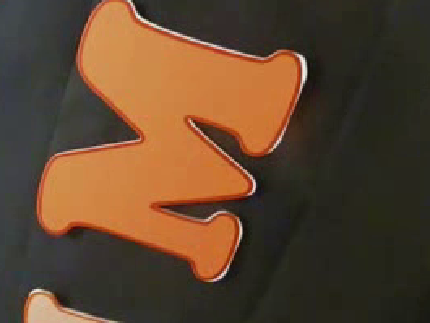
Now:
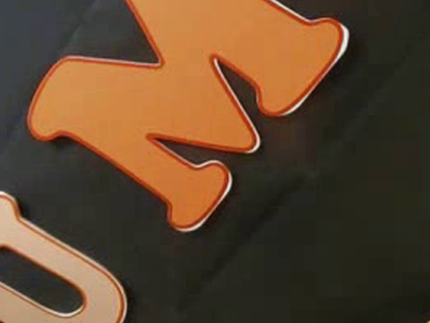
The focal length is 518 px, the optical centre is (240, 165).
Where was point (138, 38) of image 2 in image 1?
[113, 119]
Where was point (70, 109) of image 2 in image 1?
[74, 200]
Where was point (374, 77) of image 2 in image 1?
[341, 93]
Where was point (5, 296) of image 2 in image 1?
out of view
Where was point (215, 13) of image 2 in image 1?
[175, 77]
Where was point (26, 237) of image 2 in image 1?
out of view
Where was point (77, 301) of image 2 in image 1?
out of view
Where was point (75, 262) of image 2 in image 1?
out of view
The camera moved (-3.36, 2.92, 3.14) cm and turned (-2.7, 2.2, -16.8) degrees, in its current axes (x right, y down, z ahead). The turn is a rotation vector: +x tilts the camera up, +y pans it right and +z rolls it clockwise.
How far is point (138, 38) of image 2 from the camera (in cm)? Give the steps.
Match in image 1: (113, 119)
Lens distortion: too large to triangulate
Depth ~ 64.1 cm
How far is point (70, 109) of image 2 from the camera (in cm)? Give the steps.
Match in image 1: (74, 200)
Lens distortion: too large to triangulate
Depth ~ 67.7 cm
